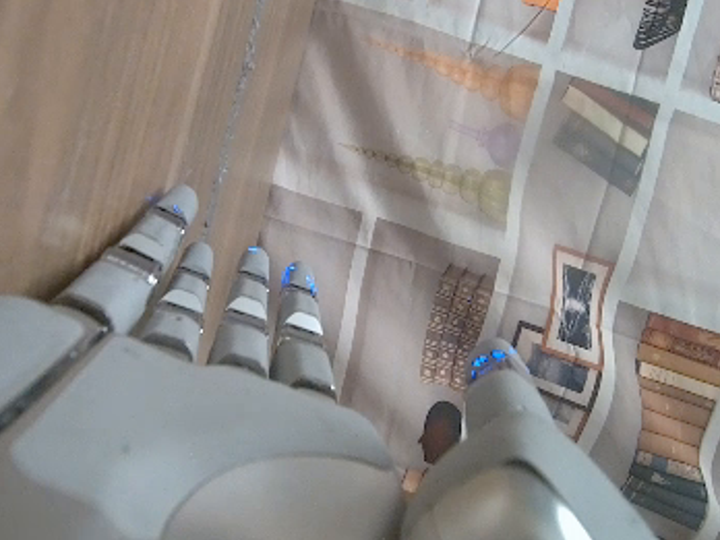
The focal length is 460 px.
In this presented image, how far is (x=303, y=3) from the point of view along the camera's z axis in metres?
0.43

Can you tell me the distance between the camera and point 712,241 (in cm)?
57.4

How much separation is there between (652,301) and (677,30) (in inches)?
11.00

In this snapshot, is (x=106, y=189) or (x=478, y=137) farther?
(x=478, y=137)

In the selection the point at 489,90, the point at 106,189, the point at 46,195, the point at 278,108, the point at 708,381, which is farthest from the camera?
the point at 708,381

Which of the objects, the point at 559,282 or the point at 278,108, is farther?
the point at 559,282

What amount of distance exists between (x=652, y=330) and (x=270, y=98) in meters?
0.49

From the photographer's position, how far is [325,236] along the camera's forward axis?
1.781ft

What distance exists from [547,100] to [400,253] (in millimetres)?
226

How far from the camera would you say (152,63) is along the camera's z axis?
144mm

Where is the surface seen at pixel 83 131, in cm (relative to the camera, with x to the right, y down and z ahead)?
(-7.4, -3.4, 11.4)

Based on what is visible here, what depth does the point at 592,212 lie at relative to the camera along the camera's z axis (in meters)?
0.56

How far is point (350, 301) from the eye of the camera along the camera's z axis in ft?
1.80

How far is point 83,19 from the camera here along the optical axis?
102 millimetres

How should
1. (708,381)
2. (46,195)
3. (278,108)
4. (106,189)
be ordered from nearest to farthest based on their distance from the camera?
1. (46,195)
2. (106,189)
3. (278,108)
4. (708,381)

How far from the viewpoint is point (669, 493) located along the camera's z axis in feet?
1.94

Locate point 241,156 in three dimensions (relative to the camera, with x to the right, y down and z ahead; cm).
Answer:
(-8.6, -7.6, 32.1)

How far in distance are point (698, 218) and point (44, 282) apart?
25.54 inches

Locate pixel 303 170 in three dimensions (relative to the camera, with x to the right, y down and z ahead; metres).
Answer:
(-0.069, -0.108, 0.534)

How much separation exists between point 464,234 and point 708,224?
0.27 metres

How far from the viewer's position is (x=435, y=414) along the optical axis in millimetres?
562

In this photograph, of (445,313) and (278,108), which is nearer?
(278,108)

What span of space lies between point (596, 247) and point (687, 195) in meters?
0.11
